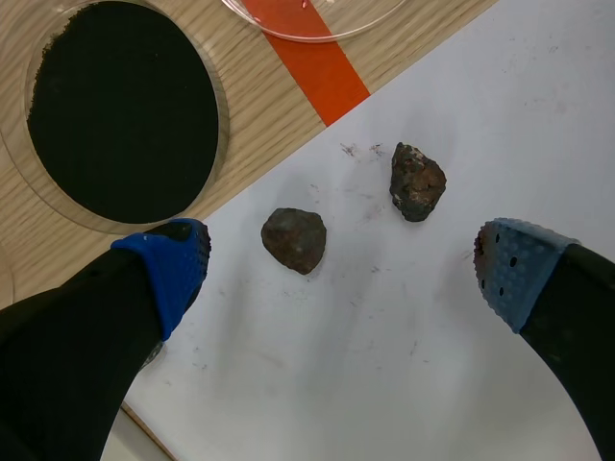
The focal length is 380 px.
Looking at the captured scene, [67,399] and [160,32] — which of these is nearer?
[67,399]

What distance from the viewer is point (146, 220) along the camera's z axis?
0.159 meters

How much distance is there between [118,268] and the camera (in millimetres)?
79

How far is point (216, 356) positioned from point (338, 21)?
0.151m

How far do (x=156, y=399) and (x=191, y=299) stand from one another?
0.112m

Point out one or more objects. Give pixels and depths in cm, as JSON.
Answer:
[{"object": "white paper", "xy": [403, 385], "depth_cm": 17.1}]

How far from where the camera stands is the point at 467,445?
17.6 centimetres

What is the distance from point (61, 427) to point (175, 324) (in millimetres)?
37

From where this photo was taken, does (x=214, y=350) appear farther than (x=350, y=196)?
Yes

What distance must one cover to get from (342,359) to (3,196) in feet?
0.554

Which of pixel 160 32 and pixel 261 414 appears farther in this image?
pixel 261 414

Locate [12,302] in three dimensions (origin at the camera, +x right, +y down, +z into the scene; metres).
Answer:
(-0.144, 0.031, 0.181)

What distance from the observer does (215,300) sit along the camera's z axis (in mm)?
170

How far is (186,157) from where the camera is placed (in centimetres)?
15.0

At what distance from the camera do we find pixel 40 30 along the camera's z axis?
0.474 ft

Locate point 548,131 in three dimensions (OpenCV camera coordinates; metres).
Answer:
(0.086, -0.039, 0.136)

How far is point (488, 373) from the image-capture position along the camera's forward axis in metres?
0.165

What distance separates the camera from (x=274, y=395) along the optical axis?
0.591 feet
